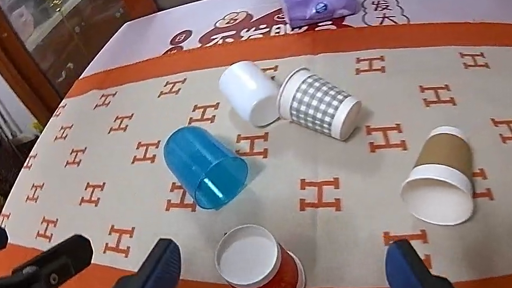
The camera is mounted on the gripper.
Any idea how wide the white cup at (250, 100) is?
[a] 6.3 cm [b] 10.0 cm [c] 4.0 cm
a
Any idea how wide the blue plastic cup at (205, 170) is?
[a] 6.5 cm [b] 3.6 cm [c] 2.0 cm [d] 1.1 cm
a
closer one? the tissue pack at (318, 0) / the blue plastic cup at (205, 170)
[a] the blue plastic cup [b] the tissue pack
a
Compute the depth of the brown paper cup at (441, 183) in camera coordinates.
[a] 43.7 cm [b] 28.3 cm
b
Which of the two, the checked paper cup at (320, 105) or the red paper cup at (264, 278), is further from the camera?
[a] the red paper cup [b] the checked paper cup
b
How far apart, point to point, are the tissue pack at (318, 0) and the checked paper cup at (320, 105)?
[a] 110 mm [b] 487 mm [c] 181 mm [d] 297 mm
d
